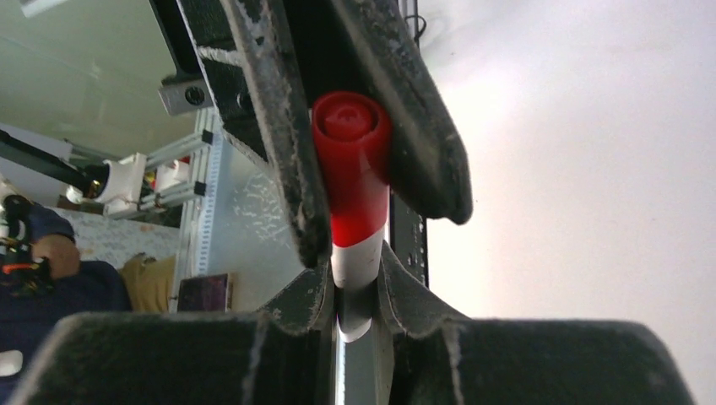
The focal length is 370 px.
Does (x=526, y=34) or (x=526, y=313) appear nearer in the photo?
(x=526, y=313)

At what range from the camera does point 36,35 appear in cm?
125.2

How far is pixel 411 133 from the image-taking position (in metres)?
0.065

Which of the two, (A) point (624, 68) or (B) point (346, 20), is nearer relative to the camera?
(B) point (346, 20)

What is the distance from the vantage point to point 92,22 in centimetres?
124.0

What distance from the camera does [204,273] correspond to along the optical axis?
71.3 cm

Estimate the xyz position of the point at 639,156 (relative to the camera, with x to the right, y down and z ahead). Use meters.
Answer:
(0.274, -0.045, 0.354)

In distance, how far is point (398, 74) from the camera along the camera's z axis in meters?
0.066

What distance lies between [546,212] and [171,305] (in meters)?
0.711

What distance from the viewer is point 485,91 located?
0.467 m

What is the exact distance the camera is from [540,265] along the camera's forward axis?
15.00 inches

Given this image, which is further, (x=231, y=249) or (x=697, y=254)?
(x=231, y=249)

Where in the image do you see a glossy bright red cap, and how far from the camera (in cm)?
[352,159], 7.3 cm

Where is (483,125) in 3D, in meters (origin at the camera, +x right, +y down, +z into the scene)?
(0.154, -0.097, 0.457)

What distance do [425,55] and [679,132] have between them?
1.051ft

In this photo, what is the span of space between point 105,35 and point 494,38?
55.84 inches

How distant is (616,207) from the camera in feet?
1.165

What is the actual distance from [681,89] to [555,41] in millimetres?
139
